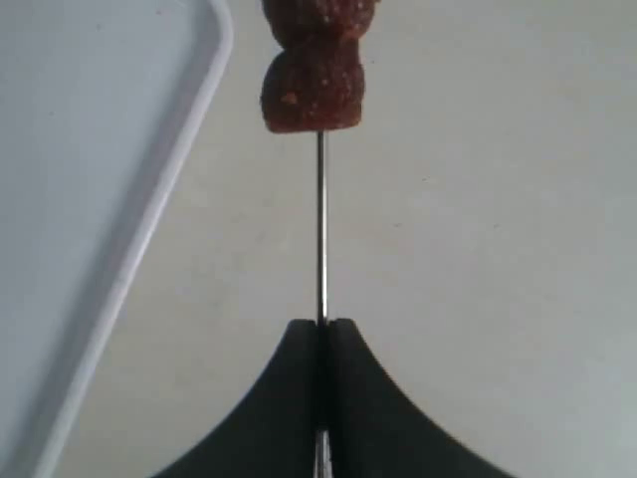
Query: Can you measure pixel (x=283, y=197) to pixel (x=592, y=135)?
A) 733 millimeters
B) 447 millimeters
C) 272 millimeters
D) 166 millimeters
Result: D) 166 millimeters
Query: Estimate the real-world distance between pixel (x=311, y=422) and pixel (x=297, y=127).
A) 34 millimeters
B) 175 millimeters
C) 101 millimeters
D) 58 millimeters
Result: D) 58 millimeters
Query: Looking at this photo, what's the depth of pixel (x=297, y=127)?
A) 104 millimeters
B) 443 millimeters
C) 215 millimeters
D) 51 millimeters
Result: A) 104 millimeters
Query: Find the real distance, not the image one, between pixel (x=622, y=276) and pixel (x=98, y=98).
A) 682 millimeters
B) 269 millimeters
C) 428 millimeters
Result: B) 269 millimeters
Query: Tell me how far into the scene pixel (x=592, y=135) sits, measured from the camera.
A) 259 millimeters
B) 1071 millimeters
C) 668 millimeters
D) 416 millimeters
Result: A) 259 millimeters
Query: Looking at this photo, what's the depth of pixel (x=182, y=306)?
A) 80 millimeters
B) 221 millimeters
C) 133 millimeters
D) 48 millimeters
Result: B) 221 millimeters
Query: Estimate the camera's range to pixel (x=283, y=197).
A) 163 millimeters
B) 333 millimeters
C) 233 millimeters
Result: C) 233 millimeters
